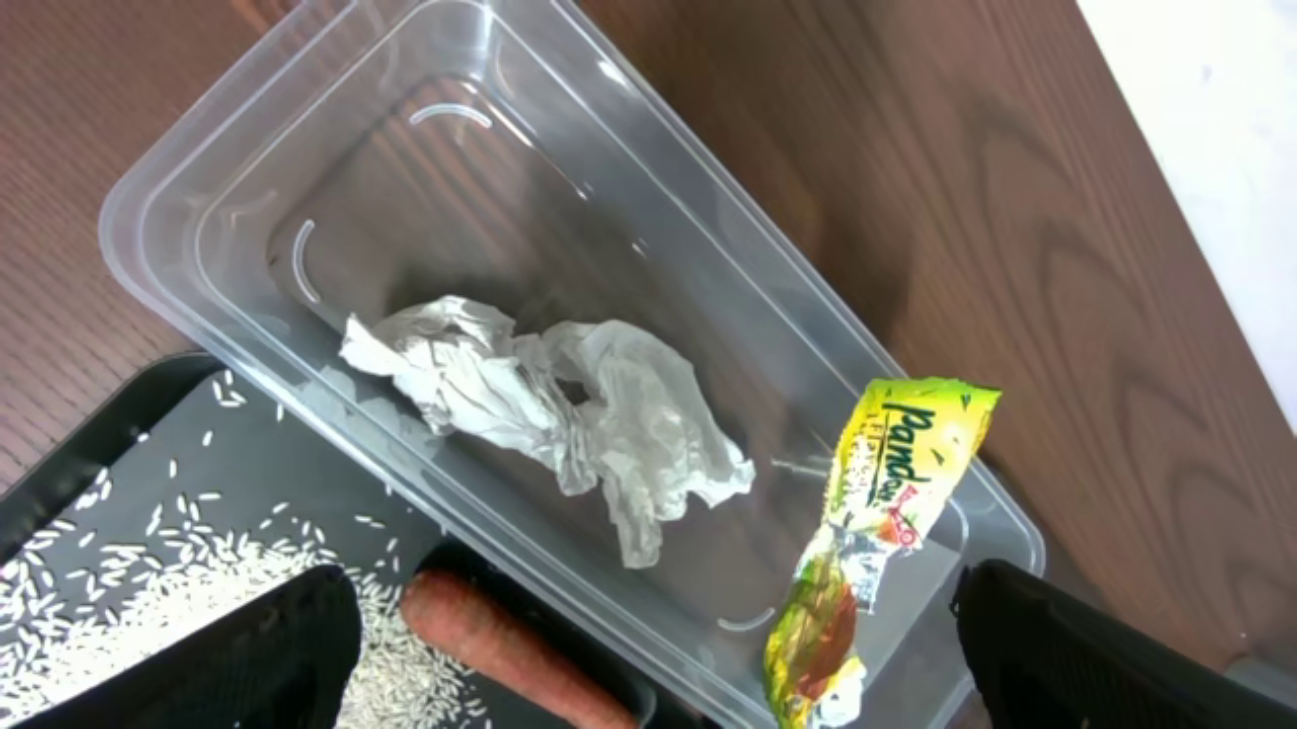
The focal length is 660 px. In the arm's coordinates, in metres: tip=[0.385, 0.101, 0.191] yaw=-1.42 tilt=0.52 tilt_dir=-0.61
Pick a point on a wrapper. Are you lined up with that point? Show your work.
Wrapper: at (921, 418)
Where the gripper would land: (489, 418)
Gap right in the image ~ 0.138 m
Gap up in the image ~ 0.004 m
Image right, in the arm's axes = (cos(yaw), sin(yaw)) = (cos(-1.42), sin(-1.42)) = (0.150, -0.989)
Image up, in the arm's axes = (-sin(yaw), cos(yaw)) = (0.989, 0.150)
Move = gap right * image right + gap up * image up = 0.138 * (0.150, -0.989) + 0.004 * (0.989, 0.150) = (0.025, -0.136) m
Goal = tip + move = (0.385, 0.101) + (0.025, -0.136) = (0.410, -0.035) m
Distance to move = sqrt(0.025**2 + (-0.136)**2) = 0.138 m
Lined up (within 0.02 m)? 0.138 >= 0.02, so no
